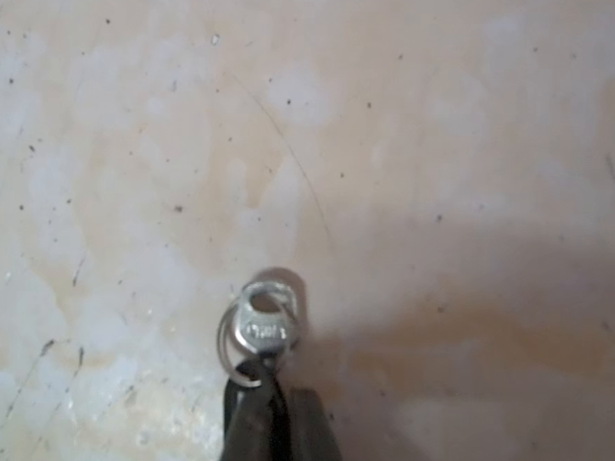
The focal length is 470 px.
Give a pixel on the keys, and its distance along the optical axis in cm. (264, 328), 10.6 cm
